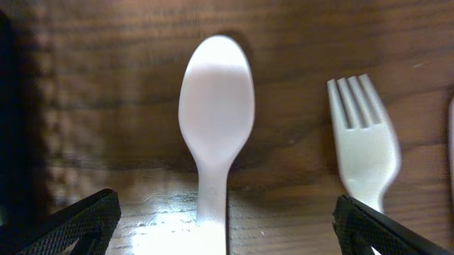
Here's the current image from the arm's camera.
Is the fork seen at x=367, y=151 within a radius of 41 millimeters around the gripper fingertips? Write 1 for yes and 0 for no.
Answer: 0
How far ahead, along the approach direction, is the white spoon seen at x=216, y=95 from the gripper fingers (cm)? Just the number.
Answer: 2.5
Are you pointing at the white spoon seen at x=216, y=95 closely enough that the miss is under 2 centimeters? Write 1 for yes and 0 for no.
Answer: 0
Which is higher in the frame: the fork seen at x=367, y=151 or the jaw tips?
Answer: the fork seen at x=367, y=151
